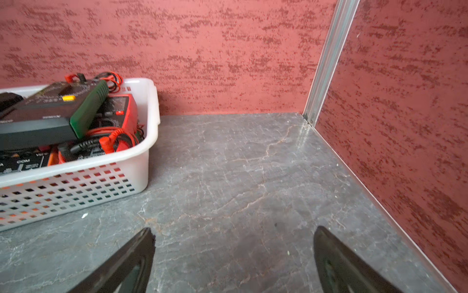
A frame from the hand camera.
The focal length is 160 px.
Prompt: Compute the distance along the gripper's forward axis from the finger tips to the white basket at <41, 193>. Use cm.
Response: 8.2 centimetres

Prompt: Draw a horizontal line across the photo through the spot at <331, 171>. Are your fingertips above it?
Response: no

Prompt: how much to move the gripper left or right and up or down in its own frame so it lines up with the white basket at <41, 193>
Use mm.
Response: 222 millimetres left, then 46 millimetres down

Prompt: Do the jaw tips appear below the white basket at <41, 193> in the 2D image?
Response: yes

